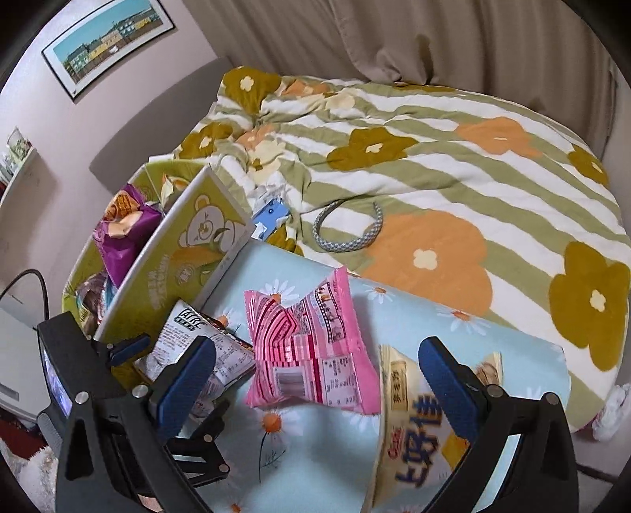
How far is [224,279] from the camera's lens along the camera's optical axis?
0.932 ft

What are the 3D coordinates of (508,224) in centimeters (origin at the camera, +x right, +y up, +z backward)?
(38.1, 8.6, -36.2)

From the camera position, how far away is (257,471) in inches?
6.36

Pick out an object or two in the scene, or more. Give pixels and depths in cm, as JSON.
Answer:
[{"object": "flowered striped quilt", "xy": [434, 157], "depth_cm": 47.6}, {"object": "box", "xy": [173, 260], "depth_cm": 21.3}, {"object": "pink bag", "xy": [308, 347], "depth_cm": 15.1}, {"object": "grey hairband", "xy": [347, 233], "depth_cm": 48.0}, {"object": "cream bag", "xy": [417, 434], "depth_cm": 9.6}]

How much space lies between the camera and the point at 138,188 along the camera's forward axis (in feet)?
1.058

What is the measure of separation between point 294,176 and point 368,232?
27.2 cm

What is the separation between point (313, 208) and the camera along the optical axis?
21.53 inches

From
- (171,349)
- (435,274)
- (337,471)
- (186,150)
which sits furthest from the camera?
(186,150)

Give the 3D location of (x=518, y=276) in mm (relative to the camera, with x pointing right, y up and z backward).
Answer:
(354, -16, -315)

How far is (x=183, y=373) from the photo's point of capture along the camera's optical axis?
0.074 metres

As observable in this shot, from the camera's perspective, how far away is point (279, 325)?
0.167m

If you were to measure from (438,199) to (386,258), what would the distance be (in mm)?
181

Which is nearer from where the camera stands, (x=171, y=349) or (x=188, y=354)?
(x=188, y=354)

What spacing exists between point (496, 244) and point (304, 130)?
686 mm

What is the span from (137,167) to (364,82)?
1.148m

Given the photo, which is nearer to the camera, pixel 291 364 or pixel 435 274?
pixel 291 364

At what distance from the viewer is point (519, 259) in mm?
325

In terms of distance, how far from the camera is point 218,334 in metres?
0.207
